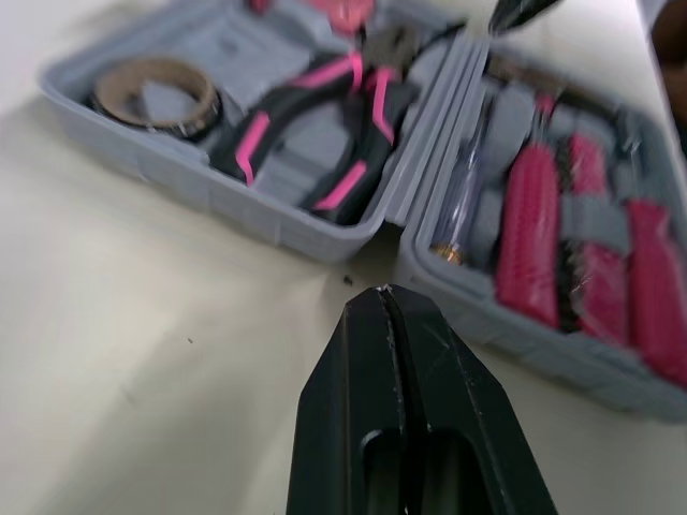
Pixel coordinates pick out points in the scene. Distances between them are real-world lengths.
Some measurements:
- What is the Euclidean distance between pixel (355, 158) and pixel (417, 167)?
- 1 inch
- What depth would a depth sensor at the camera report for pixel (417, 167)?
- 6 inches
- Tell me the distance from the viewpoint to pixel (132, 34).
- 6 inches
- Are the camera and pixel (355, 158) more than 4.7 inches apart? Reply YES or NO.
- YES
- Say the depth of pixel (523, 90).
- 9 inches
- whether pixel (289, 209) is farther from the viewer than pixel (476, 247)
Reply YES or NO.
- NO
